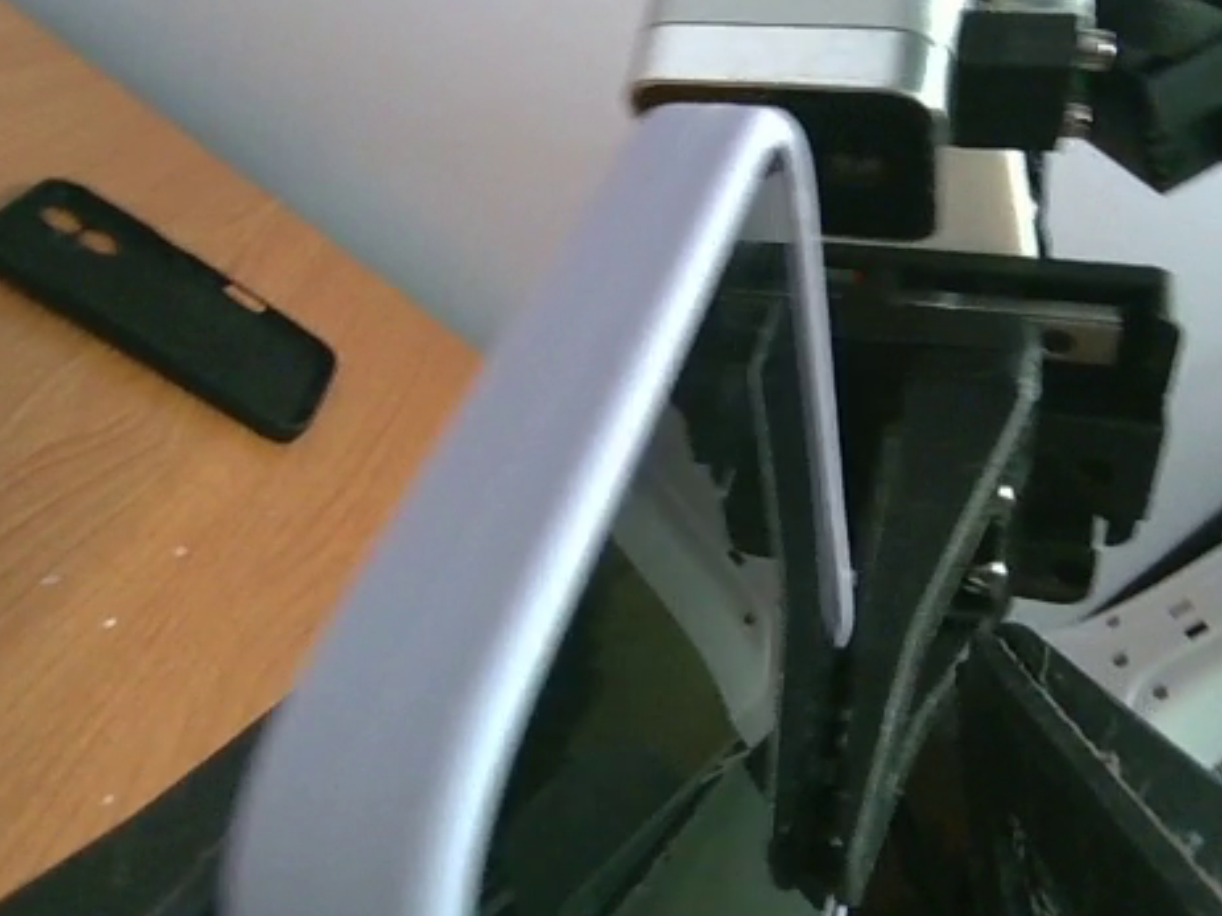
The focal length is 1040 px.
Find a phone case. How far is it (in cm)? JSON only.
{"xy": [64, 244], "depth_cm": 43.5}
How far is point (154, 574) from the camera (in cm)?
35.7
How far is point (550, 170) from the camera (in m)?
0.649
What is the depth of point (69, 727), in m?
0.298
